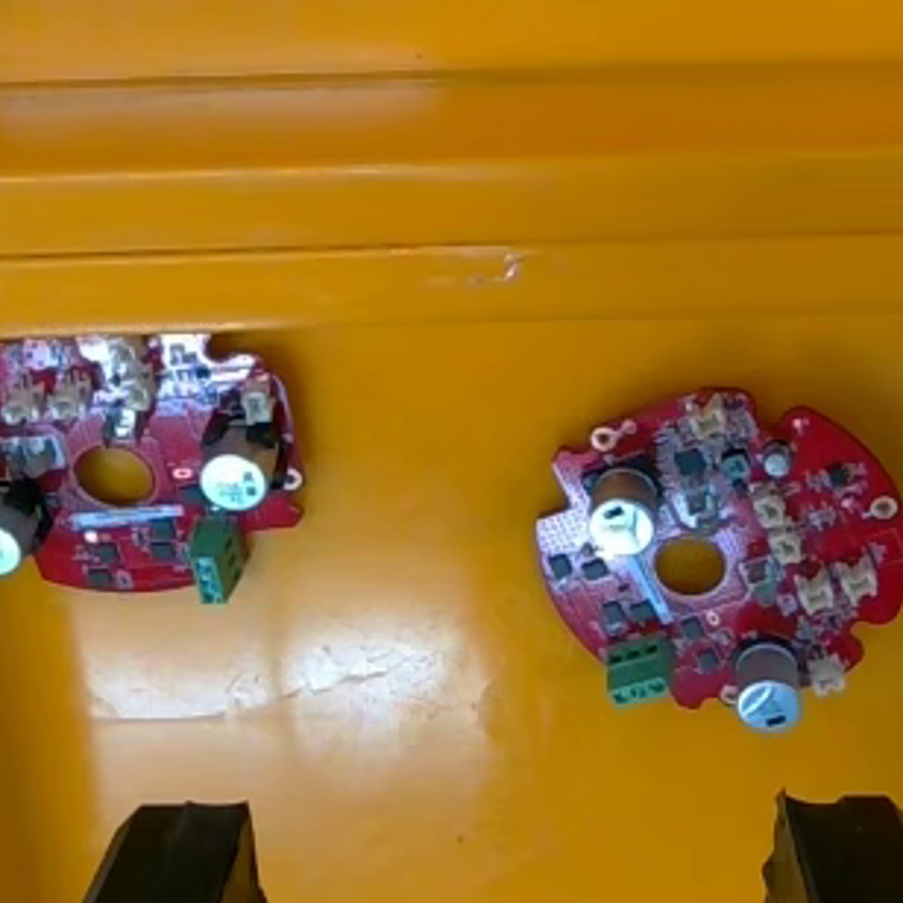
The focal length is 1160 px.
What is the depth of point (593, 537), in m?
0.270
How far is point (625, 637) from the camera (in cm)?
29.9
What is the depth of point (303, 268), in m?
0.203
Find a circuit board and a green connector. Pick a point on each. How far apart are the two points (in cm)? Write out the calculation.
Circuit board: pixel (681, 546), depth ≈ 29.2 cm
Green connector: pixel (631, 669), depth ≈ 29.4 cm
Offset in the image plane ≈ 3.4 cm
Depth offset = 29.4 − 29.2 = 0.2 cm
Straight-line distance = √(offset in the image plane² + depth offset²) = √(3.4² + 0.2²) = 3.4 cm
